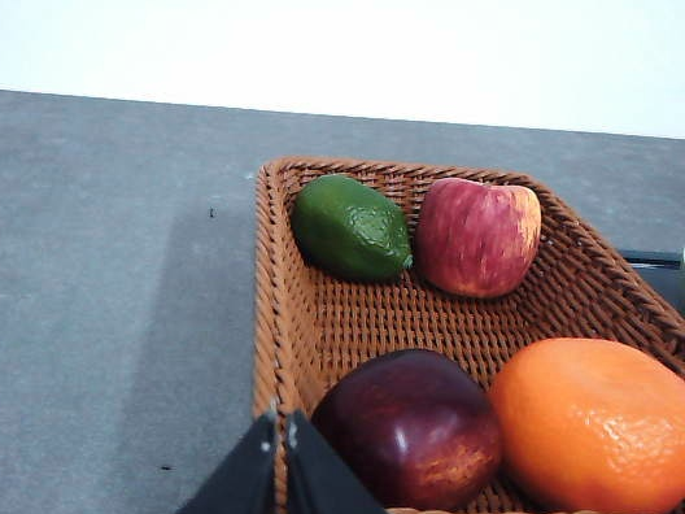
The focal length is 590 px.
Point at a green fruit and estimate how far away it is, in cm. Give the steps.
Location: (349, 230)
Opposite edges: (295, 201), (410, 262)
Span in the image = √((410 − 295)² + (262 − 201)²) = 130 px
Real span ≈ 8.0 cm
Depth = focal length × real span ÷ span in the image = 590 × 8.0 ÷ 130 = 36.3 cm
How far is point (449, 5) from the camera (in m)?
0.65
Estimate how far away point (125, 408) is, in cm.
28.4
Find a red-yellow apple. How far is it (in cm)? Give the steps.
Location: (479, 230)
Opposite edges: (415, 230), (537, 246)
Span in the image = √((537 − 415)² + (246 − 230)²) = 123 px
Real span ≈ 6.9 cm
Depth = focal length × real span ÷ span in the image = 590 × 6.9 ÷ 123 = 33.1 cm
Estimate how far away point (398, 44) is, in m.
0.67
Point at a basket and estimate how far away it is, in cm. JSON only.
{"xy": [319, 325], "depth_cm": 33.4}
